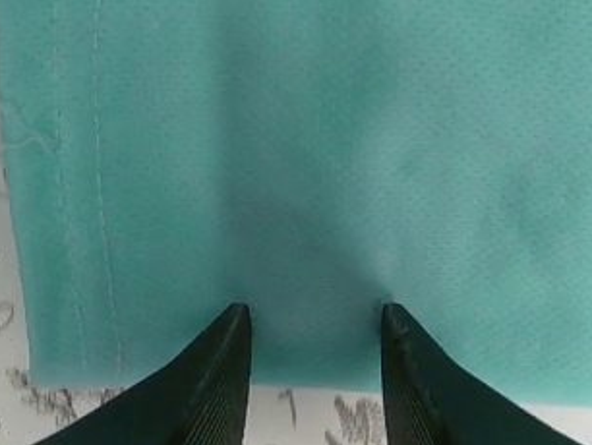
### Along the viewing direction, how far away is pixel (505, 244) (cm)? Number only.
14.1

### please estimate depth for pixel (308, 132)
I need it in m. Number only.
0.134

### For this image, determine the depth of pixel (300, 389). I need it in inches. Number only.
6.4

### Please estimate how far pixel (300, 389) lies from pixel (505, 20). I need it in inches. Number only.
3.4

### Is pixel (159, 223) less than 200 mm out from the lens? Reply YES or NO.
YES

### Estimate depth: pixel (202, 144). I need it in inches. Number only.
5.3

